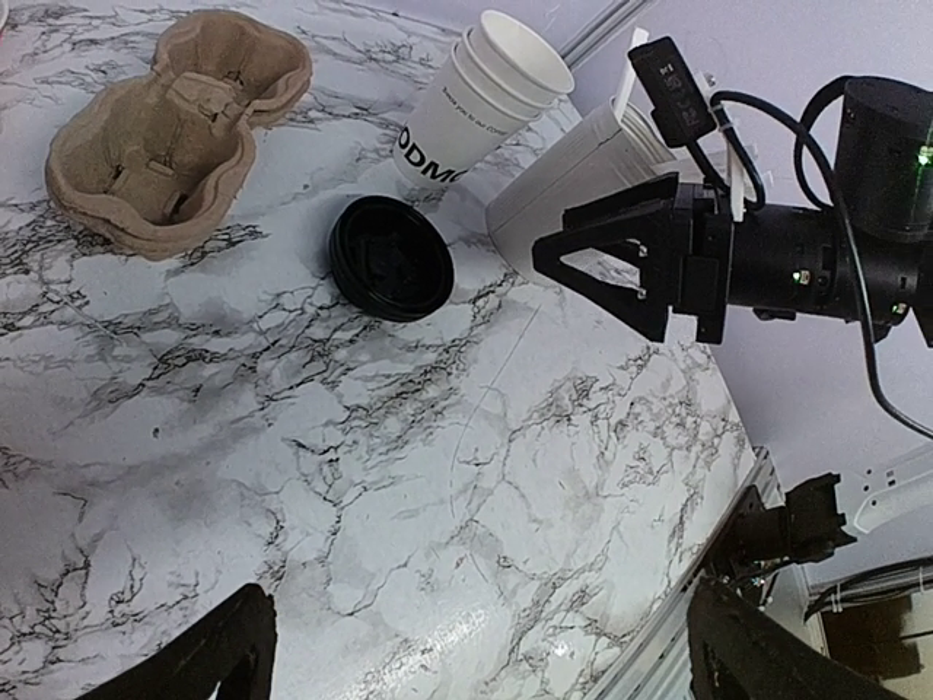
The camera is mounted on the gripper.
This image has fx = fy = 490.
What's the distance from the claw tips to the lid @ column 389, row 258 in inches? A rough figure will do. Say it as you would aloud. Eleven inches.
